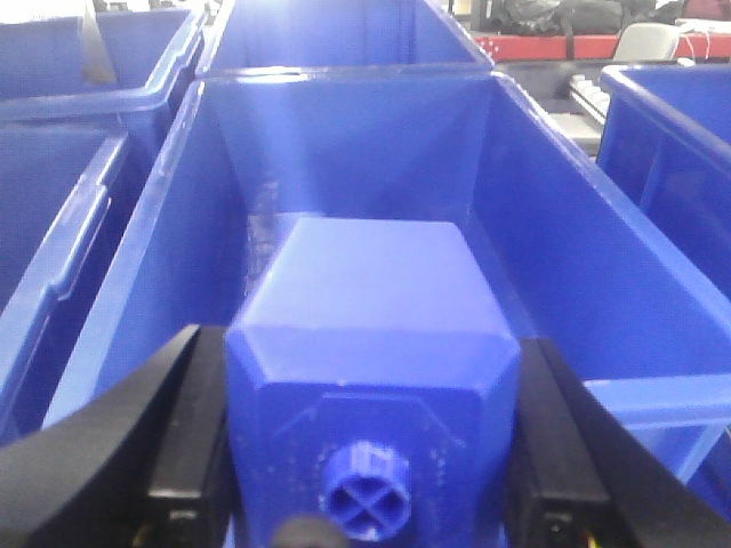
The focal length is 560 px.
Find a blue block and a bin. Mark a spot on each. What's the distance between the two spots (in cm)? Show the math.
Blue block: at (374, 351), depth: about 8.0 cm
Bin: at (257, 33), depth: about 99.6 cm
Offset across the image: about 42.9 cm
Depth offset = 99.6 - 8.0 = 91.6 cm
Distance = sqrt(offset across the image^2 + depth offset^2) = sqrt(42.9^2 + 91.6^2) = 101.1 cm
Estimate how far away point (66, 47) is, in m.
0.778
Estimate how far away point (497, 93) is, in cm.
62.2
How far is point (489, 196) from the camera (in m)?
0.648
